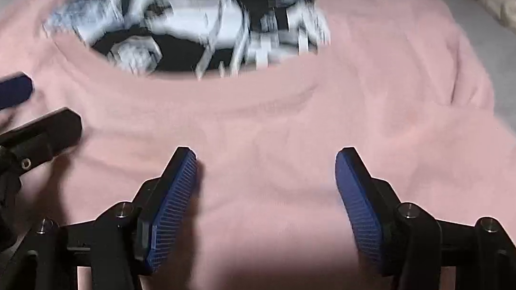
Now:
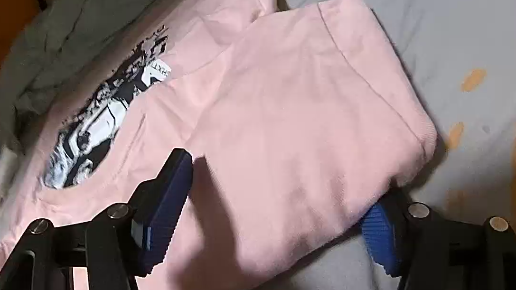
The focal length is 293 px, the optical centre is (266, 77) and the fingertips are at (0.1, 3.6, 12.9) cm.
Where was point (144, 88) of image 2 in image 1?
[283, 27]
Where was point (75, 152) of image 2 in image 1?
[135, 12]
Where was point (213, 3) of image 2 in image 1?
[400, 11]
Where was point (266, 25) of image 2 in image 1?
[488, 128]
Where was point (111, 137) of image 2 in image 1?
[206, 46]
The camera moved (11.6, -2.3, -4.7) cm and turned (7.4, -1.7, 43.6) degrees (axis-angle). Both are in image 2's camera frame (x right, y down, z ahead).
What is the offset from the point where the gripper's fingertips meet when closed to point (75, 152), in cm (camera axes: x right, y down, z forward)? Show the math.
Same point in image 1: (135, 12)
Lens distortion: too large to triangulate
Estimated depth ~ 27.3 cm
Right of the camera ~ -21.8 cm
Down from the camera ~ 8.5 cm
From the fingertips = (right, down, depth) - fingertips = (-21.8, 8.5, 27.3) - (0.1, 3.6, 12.9) = (-21.9, 4.9, 14.4) cm
Would the fingertips close on that exact spot? no
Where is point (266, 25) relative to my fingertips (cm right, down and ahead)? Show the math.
Same point in image 1: (488, 128)
Lens distortion: too large to triangulate
Estimated depth ~ 17.8 cm
Right of the camera = (x - centre x) * depth / focal length = (266 - 266) * 17.8 / 293 = 0.0 cm
Down from the camera = (y - centre y) * depth / focal length = (25 - 77) * 17.8 / 293 = -3.2 cm
From the fingertips = (right, down, depth) - fingertips = (0.0, -3.2, 17.8) - (0.1, 3.6, 12.9) = (-0.1, -6.8, 4.9) cm
Would the fingertips close on that exact spot? no
